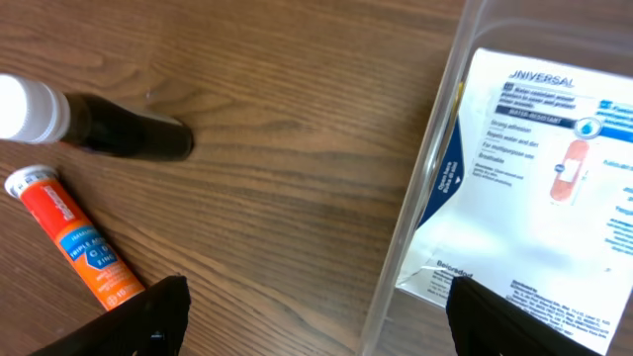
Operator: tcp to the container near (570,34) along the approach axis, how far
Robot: Roughly 135 mm ahead of the tips.
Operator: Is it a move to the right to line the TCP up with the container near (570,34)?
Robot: Yes.
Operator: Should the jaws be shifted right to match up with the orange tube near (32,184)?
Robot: No.
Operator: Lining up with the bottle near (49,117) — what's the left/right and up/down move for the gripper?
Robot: 127 mm left and 34 mm up to line up with the bottle near (49,117).
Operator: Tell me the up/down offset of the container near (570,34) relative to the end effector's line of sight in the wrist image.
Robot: 70 mm up in the tool frame.
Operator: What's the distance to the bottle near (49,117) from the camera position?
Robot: The depth is 152 mm.
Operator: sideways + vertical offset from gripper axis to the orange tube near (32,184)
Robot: The sideways and vertical offset from the gripper's axis to the orange tube near (32,184) is 223 mm left and 39 mm down.
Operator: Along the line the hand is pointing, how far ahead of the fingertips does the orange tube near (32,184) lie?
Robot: About 152 mm.
